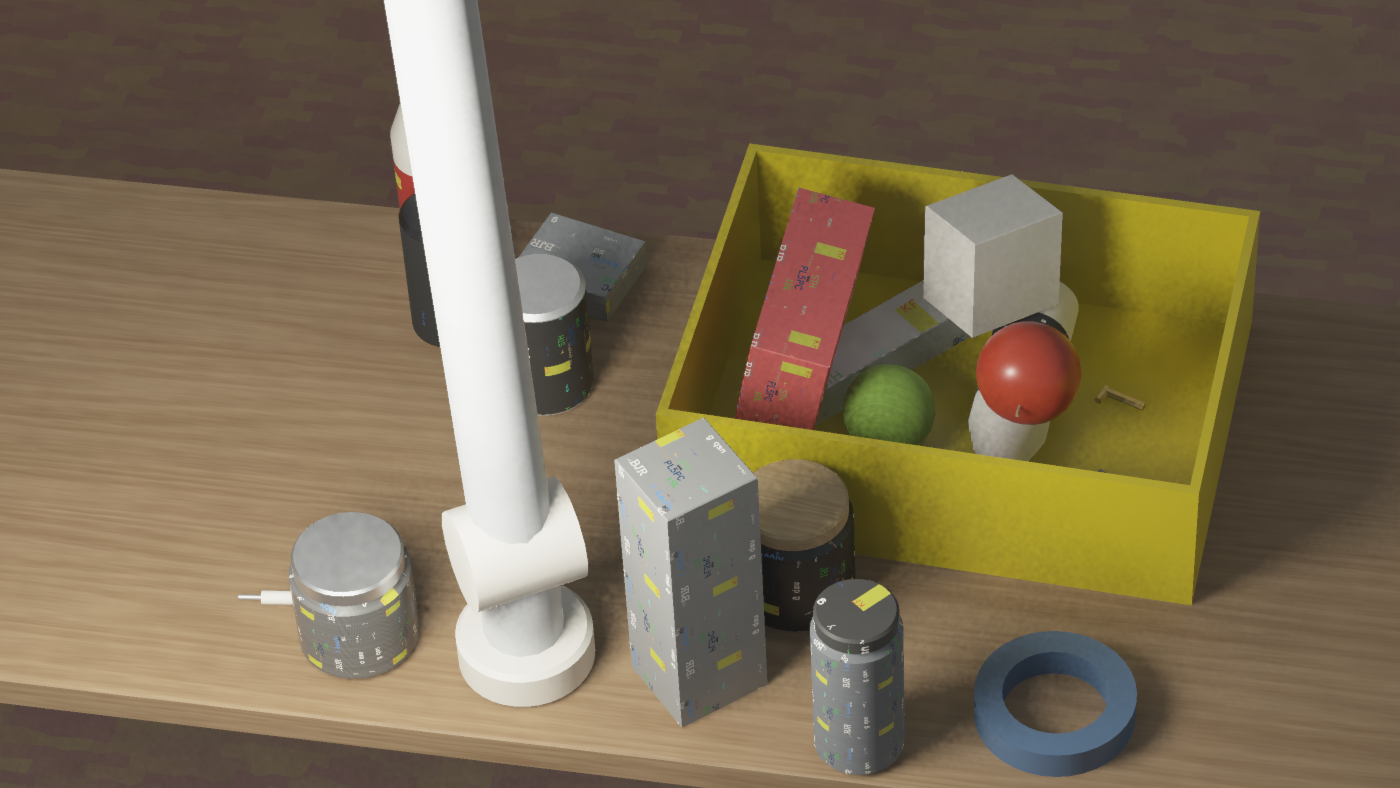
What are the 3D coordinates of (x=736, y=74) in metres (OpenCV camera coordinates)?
(0.042, -0.366, 4.727)

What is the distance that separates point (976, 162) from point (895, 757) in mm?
1760

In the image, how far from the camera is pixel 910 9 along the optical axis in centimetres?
479.4

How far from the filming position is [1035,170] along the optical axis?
4594 mm

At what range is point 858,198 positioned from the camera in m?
3.230

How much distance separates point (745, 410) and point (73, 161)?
1.756m

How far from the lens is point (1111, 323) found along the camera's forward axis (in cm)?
323.6

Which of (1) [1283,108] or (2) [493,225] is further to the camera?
(1) [1283,108]

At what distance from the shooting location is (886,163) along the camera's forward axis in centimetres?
320.3

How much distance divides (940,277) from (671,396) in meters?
0.246

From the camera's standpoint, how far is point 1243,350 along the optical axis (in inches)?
125.45

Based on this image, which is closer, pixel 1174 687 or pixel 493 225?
pixel 493 225

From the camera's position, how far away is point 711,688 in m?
2.961

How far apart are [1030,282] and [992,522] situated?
21.6cm

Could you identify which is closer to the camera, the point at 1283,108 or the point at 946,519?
the point at 946,519

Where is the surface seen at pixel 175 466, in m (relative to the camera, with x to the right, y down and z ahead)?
(-0.403, 0.056, 3.175)

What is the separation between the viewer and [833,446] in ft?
9.853
